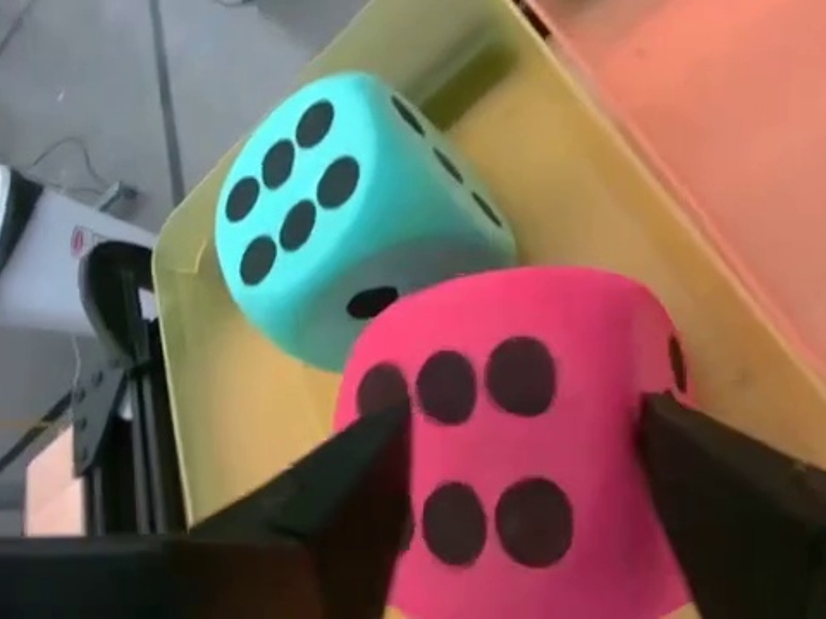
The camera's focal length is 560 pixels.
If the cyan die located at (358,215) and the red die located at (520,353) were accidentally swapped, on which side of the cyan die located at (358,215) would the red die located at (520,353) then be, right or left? Left.
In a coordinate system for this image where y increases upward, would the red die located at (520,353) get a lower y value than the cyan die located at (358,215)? Yes.
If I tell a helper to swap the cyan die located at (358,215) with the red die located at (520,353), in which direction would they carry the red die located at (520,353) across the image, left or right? Left.
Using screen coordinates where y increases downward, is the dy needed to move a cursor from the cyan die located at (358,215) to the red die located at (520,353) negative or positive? Positive.
